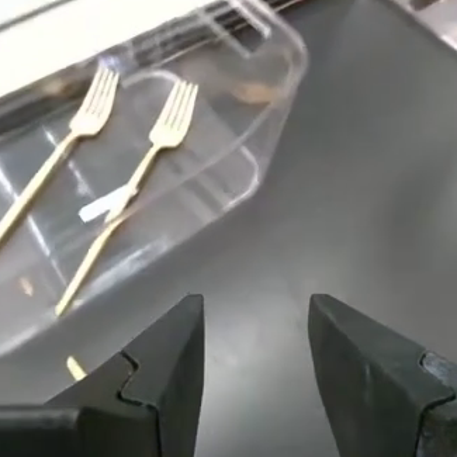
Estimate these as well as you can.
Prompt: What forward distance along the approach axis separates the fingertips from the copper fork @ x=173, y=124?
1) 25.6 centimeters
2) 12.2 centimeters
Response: 1

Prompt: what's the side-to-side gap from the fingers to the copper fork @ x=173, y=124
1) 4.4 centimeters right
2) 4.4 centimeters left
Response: 2

